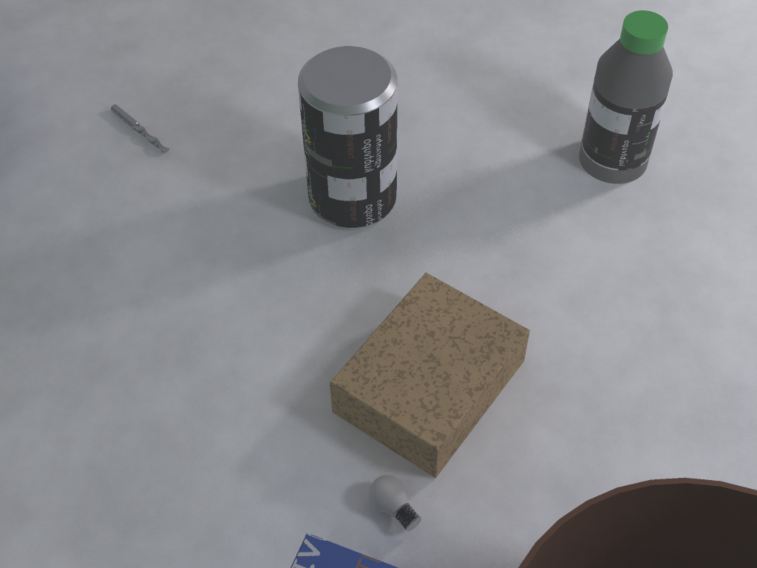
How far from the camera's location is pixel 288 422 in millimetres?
675

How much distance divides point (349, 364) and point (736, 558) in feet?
0.819

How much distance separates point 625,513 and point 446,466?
0.468 ft

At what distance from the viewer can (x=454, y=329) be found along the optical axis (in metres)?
0.672

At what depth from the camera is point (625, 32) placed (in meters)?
0.708

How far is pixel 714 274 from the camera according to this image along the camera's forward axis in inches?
29.28

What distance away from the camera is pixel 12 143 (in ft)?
2.718

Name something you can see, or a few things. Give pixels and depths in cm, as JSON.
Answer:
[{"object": "bottle", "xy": [627, 100], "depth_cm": 73.0}]

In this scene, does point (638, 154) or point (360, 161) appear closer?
point (360, 161)

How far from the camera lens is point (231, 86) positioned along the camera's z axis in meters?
0.865

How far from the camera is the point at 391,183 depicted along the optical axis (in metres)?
0.753

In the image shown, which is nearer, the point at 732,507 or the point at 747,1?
the point at 732,507

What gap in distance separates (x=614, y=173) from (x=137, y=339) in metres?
0.369

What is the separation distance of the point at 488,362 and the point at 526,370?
0.168ft

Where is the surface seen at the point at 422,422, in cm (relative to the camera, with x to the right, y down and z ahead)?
(2.6, 8.3, 63.1)

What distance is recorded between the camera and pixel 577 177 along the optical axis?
2.625 ft

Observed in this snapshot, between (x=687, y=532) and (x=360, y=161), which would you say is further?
(x=360, y=161)

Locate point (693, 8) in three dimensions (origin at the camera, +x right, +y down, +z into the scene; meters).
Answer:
(0.275, -0.241, 0.919)
